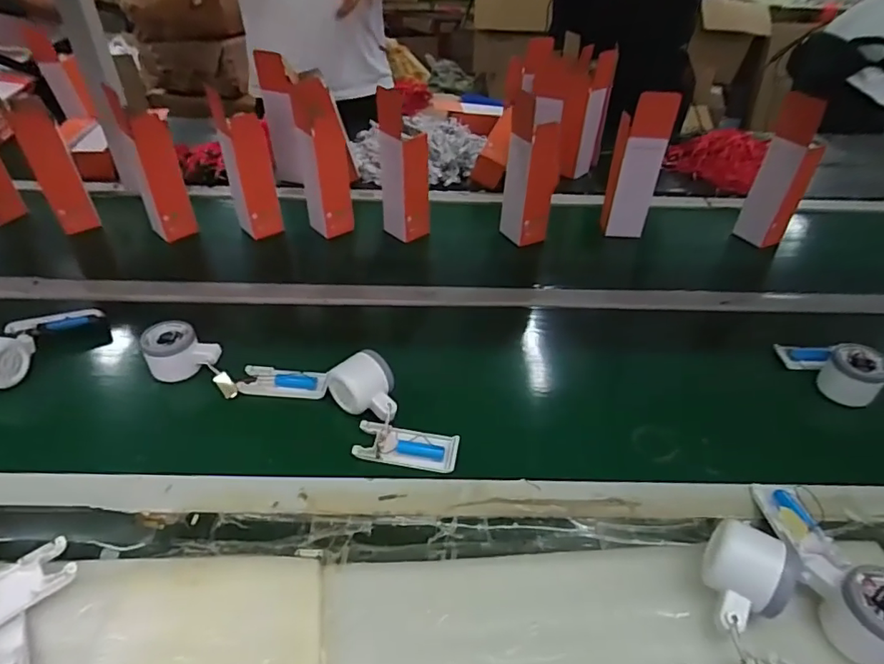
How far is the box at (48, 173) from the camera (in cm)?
86.3
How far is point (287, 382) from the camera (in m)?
0.618
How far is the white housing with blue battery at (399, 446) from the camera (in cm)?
55.3
